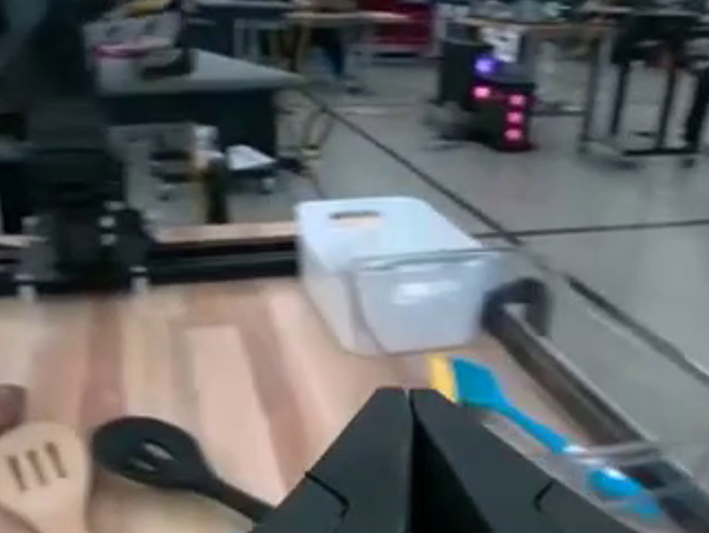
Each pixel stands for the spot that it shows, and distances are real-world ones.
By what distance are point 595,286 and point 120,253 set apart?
8.740ft

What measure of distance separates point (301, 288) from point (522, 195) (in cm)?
351.0

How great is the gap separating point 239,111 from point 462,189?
3085 mm

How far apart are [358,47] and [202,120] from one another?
15.045 ft

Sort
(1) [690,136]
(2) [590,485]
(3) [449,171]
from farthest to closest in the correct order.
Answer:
(1) [690,136] > (3) [449,171] > (2) [590,485]

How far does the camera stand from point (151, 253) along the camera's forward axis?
29.79 inches

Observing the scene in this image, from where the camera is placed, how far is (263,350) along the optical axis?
622mm

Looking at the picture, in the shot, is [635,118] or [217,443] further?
[635,118]

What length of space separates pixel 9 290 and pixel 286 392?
32.8cm

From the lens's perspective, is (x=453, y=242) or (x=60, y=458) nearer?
(x=60, y=458)

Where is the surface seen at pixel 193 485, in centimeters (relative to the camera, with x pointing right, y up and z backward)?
(-9.9, -13.5, -43.5)

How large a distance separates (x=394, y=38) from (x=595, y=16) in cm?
145.4

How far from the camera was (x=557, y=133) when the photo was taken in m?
5.436

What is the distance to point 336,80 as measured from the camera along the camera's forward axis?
5486 mm

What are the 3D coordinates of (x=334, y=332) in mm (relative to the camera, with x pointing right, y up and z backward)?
(-19, -61, -653)

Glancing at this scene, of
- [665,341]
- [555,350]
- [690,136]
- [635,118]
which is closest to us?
[555,350]

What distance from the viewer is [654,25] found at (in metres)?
4.725

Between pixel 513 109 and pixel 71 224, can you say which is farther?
pixel 513 109

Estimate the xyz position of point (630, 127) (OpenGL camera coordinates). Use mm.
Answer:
(1985, 998, -5251)

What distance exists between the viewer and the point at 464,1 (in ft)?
17.556

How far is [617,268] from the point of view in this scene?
3237 millimetres

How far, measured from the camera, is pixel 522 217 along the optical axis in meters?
3.708

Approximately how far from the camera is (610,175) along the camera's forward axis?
4.588 m
